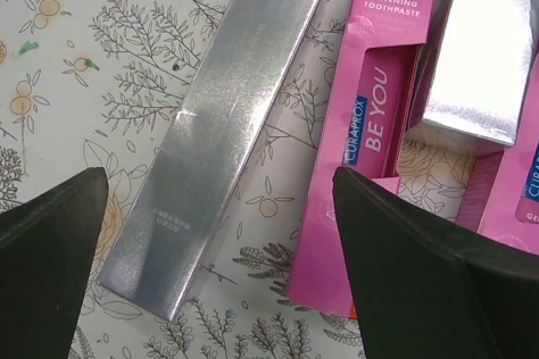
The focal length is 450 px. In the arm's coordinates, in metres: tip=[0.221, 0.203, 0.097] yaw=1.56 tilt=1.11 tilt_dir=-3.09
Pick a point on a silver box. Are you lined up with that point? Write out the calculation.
Silver box: at (222, 127)
Going straight down, the gripper lands at: (231, 188)
Gap right in the image ≈ -0.004 m
Gap up in the image ≈ 0.026 m
Image right, in the arm's axes = (cos(yaw), sin(yaw)) = (cos(1.56), sin(1.56)) = (0.011, 1.000)
Image up, in the arm's axes = (-sin(yaw), cos(yaw)) = (-1.000, 0.011)
Move = gap right × image right + gap up × image up = -0.004 × (0.011, 1.000) + 0.026 × (-1.000, 0.011) = (-0.026, -0.004) m
New position = tip + move = (0.221, 0.203) + (-0.026, -0.004) = (0.195, 0.199) m
Distance to move = √((-0.026)² + (-0.004)²) = 0.026 m
Lined up (within 0.02 m)? 0.026 ≥ 0.02, so no
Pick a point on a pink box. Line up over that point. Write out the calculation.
Pink box: at (375, 116)
Going straight down, the gripper lands at: (231, 188)
Gap right in the image ≈ 0.065 m
Gap up in the image ≈ 0.033 m
Image right, in the arm's axes = (cos(yaw), sin(yaw)) = (cos(1.56), sin(1.56)) = (0.011, 1.000)
Image up, in the arm's axes = (-sin(yaw), cos(yaw)) = (-1.000, 0.011)
Move = gap right × image right + gap up × image up = 0.065 × (0.011, 1.000) + 0.033 × (-1.000, 0.011) = (-0.032, 0.065) m
New position = tip + move = (0.221, 0.203) + (-0.032, 0.065) = (0.189, 0.268) m
Distance to move = √((-0.032)² + 0.065²) = 0.072 m
Lined up before the move (within 0.02 m)? 0.072 ≥ 0.02, so no
